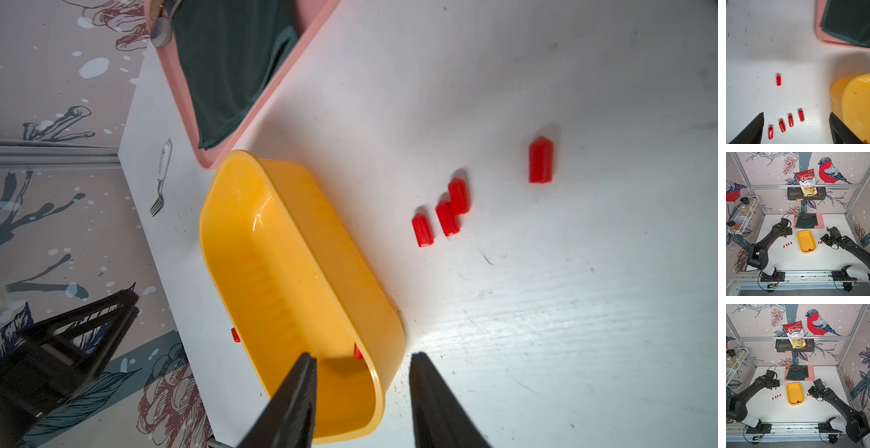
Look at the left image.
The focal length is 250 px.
Q: how far forward along the gripper's pointing direction is the box located at 280,272 relative to the finger tips
Give it in centimetres. Round it. Number only.
A: 19
Q: Where is the box located at 280,272 left-right relative to the gripper fingers, and how far? Give it in centimetres. Round it. Number only. Positive means right.
A: -10
